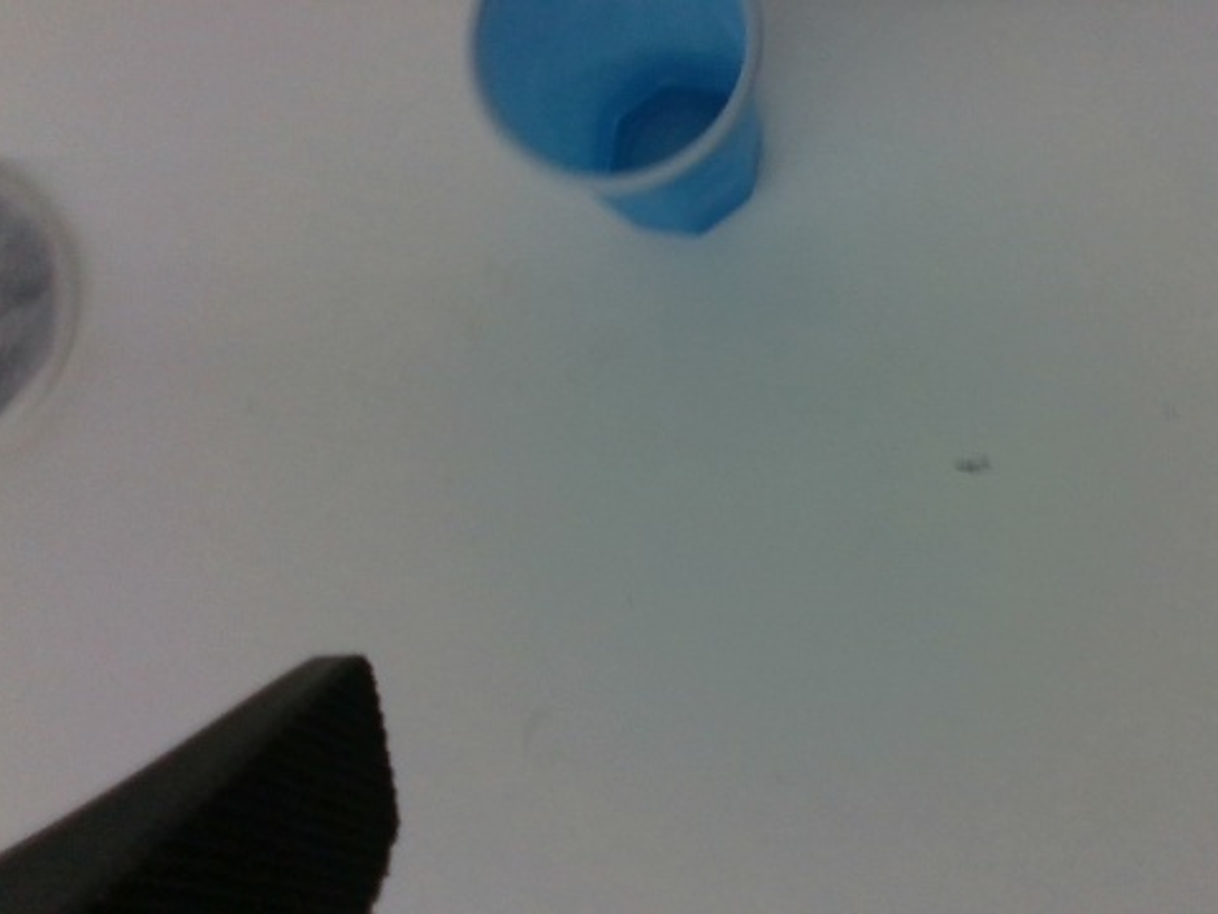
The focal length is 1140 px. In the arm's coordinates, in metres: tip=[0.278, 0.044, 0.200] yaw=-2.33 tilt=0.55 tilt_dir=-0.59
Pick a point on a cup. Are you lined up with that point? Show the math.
Cup: pixel (622, 105)
Where the gripper would land: (896, 716)
Offset right in the image ~ -0.075 m
Offset up in the image ~ 0.175 m
Image right, in the arm's axes = (cos(yaw), sin(yaw)) = (cos(-2.33), sin(-2.33)) = (-0.688, -0.725)
Image up, in the arm's axes = (-sin(yaw), cos(yaw)) = (0.725, -0.688)
Move = offset right * image right + offset up * image up = -0.075 * (-0.688, -0.725) + 0.175 * (0.725, -0.688) = (0.178, -0.066) m
Target = tip + move = (0.278, 0.044) + (0.178, -0.066) = (0.456, -0.022) m
Distance to move = sqrt(0.178**2 + (-0.066)**2) = 0.190 m
Lined up (within 0.02 m)? 0.190 >= 0.02, so no
